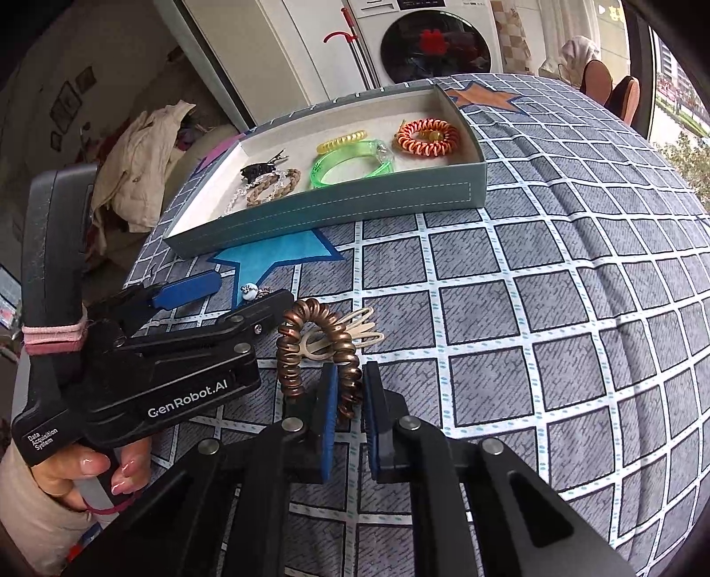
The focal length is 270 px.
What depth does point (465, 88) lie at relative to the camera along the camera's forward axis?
0.957 feet

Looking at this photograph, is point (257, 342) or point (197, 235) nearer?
point (257, 342)

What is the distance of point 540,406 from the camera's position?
0.093m

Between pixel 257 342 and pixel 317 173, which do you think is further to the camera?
pixel 317 173

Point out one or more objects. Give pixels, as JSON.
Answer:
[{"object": "brown coil tie", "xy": [310, 350]}]

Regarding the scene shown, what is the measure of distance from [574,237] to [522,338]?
86 millimetres

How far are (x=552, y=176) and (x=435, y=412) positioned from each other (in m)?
0.200

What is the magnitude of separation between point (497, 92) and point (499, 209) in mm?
293

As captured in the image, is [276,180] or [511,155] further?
[276,180]

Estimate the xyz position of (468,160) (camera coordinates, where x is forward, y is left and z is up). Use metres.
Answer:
(0.173, -0.093, 0.109)

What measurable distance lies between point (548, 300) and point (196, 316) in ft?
0.802

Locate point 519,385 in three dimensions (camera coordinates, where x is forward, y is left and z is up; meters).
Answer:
(0.102, -0.078, -0.037)

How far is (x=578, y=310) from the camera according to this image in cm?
10.6

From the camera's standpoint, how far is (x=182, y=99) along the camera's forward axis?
33.33 inches

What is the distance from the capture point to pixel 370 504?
0.097 metres

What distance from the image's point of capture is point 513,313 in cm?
12.0

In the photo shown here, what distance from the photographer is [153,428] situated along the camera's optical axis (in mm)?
77

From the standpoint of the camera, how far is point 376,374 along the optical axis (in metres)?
0.104
